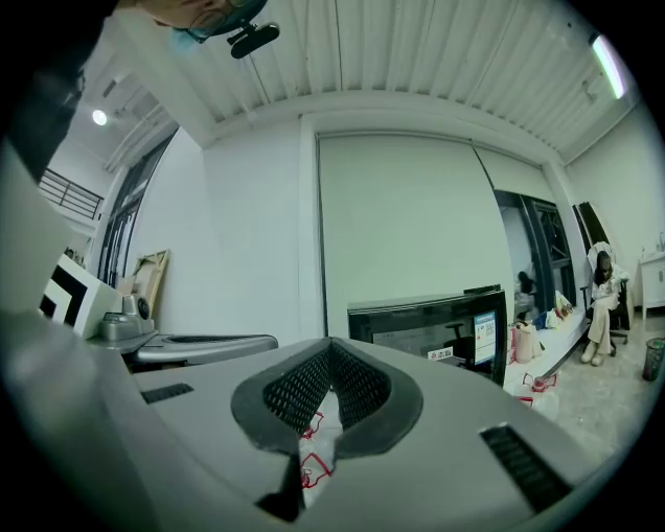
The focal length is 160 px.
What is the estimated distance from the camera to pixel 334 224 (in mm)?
1159

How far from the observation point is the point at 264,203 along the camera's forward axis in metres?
1.066

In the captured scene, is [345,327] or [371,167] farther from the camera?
[371,167]

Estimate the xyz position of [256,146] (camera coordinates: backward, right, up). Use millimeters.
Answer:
(-1209, -728, 1137)

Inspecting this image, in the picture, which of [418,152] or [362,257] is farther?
[418,152]

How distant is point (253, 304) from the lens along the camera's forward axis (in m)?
0.935

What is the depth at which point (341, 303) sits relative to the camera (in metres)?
1.037

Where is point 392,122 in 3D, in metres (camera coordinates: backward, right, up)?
(-1.244, 0.627, 1.499)

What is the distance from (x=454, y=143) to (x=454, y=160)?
34.5 cm

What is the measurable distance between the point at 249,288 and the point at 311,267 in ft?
1.440

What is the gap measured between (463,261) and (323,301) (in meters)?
1.148

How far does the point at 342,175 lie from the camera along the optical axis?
4.107 ft

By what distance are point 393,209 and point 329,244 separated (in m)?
0.580

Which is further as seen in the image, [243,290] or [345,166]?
[345,166]

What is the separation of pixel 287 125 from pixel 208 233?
1276mm

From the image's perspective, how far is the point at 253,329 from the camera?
0.907 meters

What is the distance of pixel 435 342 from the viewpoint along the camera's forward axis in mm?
274

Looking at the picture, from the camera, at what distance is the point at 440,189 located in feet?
3.870

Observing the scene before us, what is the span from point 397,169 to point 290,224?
1.080 meters

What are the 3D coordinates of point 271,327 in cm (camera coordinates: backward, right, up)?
(-89.9, -37.4, -37.9)

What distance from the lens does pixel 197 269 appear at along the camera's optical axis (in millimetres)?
1023

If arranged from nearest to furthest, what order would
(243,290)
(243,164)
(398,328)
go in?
(398,328)
(243,290)
(243,164)

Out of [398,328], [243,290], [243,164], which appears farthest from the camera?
[243,164]
